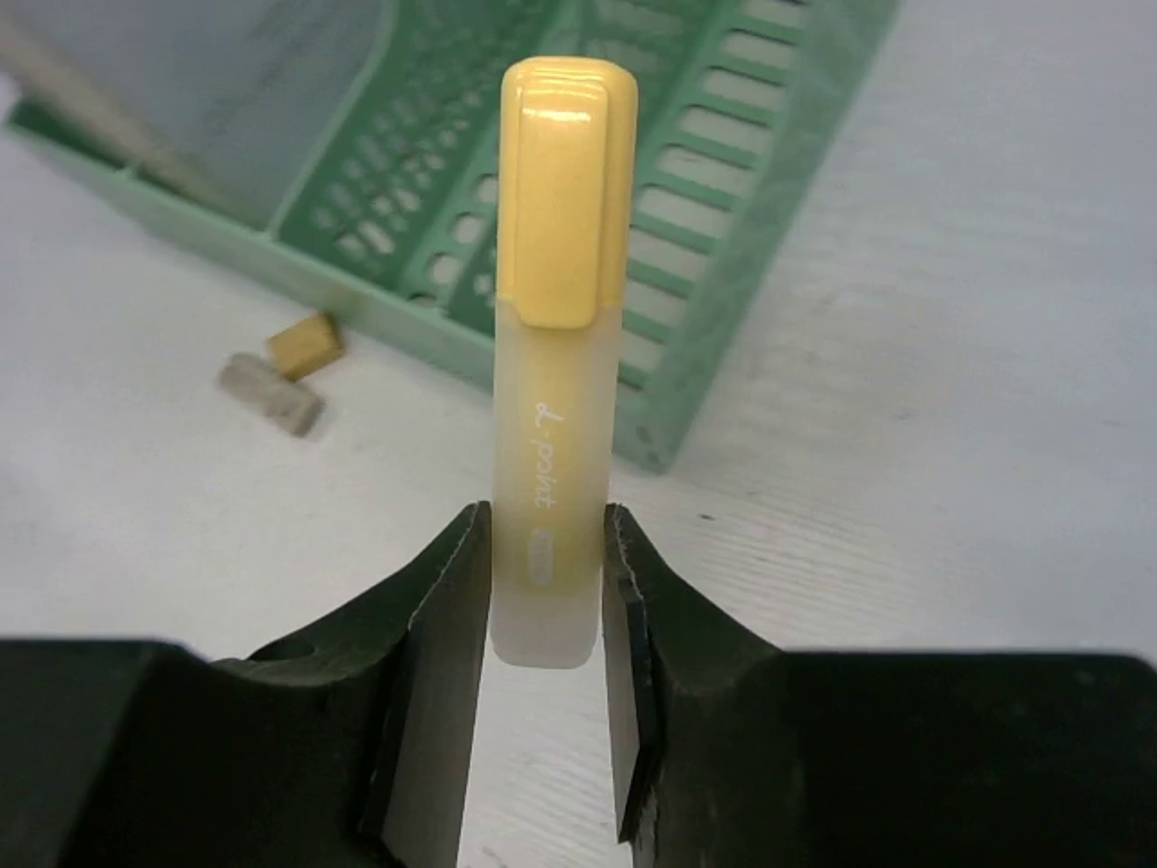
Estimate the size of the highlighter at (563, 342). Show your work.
Actual span ≈ 12.2 cm
Opposite edges: (556, 668), (570, 57)
Span in the image = √((570 − 556)² + (668 − 57)²) = 611 px
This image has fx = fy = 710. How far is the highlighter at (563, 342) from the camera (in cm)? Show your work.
Distance = focal length × actual span ÷ span in the image = 710 × 12.2 ÷ 611 = 14.2 cm
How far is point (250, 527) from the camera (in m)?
0.339
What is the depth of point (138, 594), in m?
0.342
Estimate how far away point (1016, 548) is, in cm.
27.1
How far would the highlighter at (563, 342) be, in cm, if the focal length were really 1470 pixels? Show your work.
Distance = focal length × actual span ÷ span in the image = 1470 × 12.2 ÷ 611 = 29.4 cm
